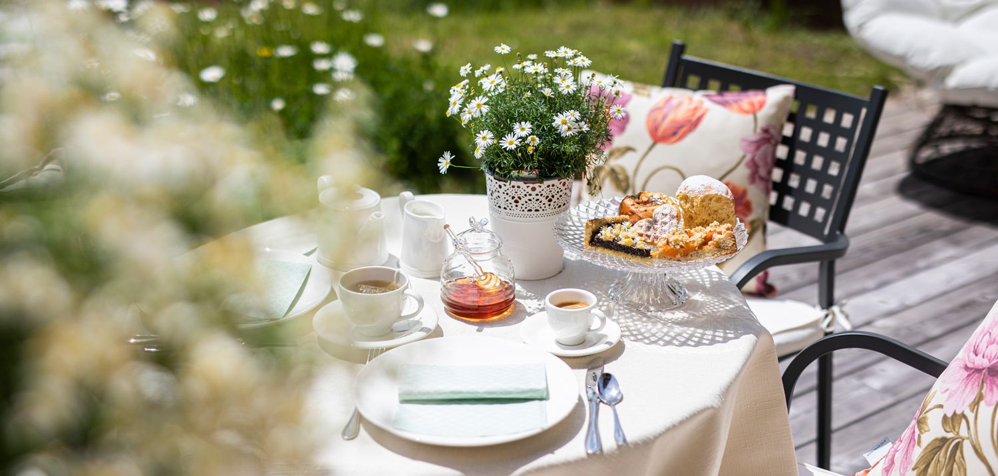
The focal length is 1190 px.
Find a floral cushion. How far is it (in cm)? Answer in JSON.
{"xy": [698, 150], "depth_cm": 229.9}
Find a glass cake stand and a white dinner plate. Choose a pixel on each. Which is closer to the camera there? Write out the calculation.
Glass cake stand: at (638, 273), depth ≈ 178.3 cm
White dinner plate: at (459, 352), depth ≈ 159.7 cm
Comparison: 159.7 < 178.3
Answer: white dinner plate
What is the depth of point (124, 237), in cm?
82.4
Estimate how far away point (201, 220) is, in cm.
86.2
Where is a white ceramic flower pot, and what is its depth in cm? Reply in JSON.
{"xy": [529, 222], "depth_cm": 179.0}
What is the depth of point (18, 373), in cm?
79.5
